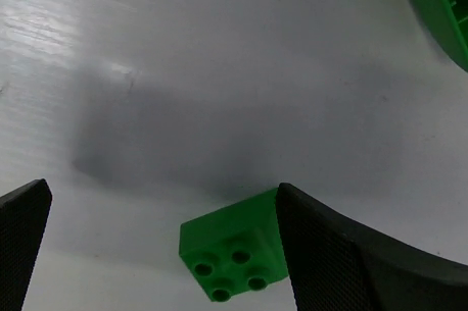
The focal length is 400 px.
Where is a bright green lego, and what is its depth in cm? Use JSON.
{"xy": [231, 246], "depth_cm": 15.6}
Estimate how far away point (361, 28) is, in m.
0.132
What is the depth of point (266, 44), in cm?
13.6
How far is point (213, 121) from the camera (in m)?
0.151
